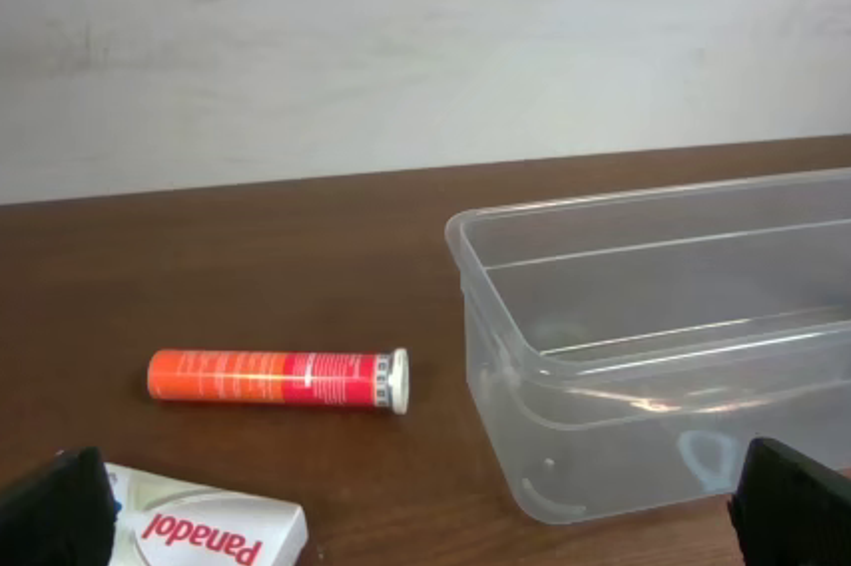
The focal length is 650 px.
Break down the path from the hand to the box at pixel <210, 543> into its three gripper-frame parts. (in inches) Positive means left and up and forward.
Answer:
[3.3, -5.5, 4.1]
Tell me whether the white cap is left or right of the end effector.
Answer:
left
